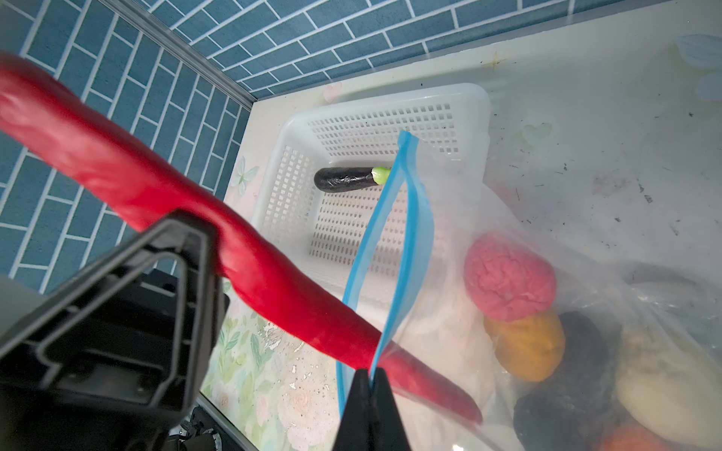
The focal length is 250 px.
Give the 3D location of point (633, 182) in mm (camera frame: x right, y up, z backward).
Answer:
(292, 56, -280)

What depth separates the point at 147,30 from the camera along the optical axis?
573 mm

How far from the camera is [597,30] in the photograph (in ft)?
1.091

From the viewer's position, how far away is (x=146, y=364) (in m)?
0.094

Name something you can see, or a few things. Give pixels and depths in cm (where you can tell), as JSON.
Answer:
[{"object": "zip-top bag", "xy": [586, 273]}, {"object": "basket", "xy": [390, 105], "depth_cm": 35.5}, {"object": "zipper", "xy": [424, 226]}]

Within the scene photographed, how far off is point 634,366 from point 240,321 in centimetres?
61.1

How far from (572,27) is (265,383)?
28.47 inches

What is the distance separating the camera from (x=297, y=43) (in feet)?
1.772

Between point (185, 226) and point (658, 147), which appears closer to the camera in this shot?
point (185, 226)

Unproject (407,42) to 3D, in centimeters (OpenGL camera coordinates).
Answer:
(7.5, 33.9, -47.7)

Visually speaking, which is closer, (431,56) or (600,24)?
(600,24)

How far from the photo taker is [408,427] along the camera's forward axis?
280 millimetres

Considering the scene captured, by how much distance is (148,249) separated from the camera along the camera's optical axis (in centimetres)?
8.5

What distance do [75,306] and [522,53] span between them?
515 millimetres

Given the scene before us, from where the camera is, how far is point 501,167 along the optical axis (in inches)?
13.91

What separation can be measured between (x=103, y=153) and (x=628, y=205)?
41.4cm

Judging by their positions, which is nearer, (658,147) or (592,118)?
(658,147)

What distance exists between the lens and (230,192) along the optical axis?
2.305 ft
